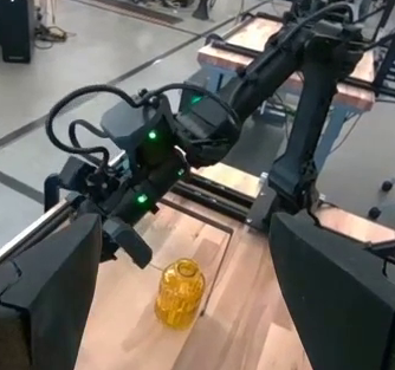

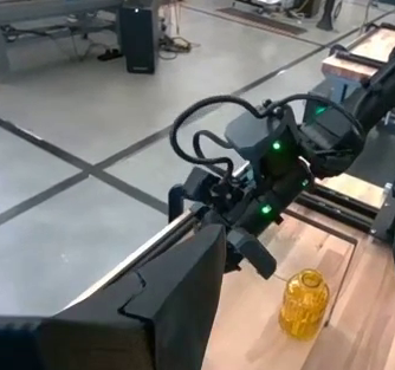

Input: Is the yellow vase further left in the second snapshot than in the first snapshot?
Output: No
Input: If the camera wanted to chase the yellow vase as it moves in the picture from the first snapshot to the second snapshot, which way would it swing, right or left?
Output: Right
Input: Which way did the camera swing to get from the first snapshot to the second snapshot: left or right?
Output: Left
